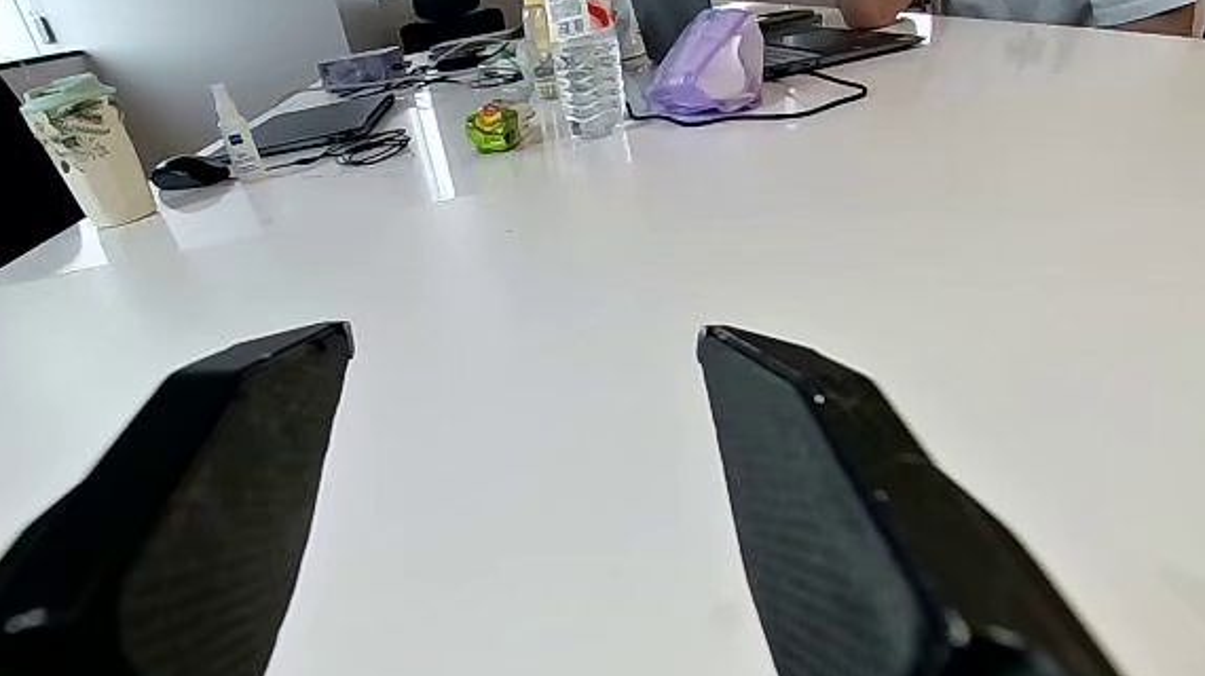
The real width of the purple pouch located at (x=709, y=62) is roughly 11.0 centimetres.
The estimated depth of the paper cup located at (x=87, y=148) from the camera is 67.1 centimetres.
The estimated depth of the purple pouch located at (x=709, y=62) from the camera is 62.4 centimetres.
